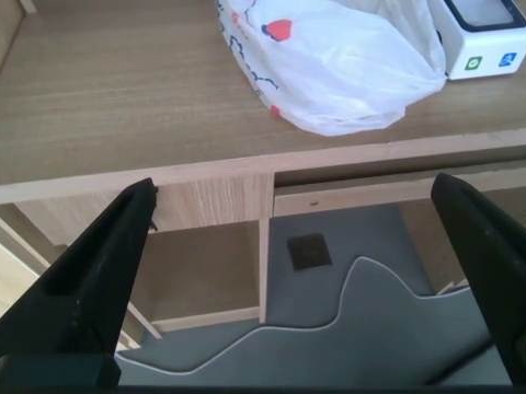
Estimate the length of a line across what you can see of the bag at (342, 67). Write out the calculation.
Actual size ≈ 22.0 cm
Edges: (242, 67), (444, 67)
Size in the image = 444 − 242 = 202 px
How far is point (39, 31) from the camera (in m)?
0.49
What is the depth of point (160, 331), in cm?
90.8
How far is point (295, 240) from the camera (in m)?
1.11
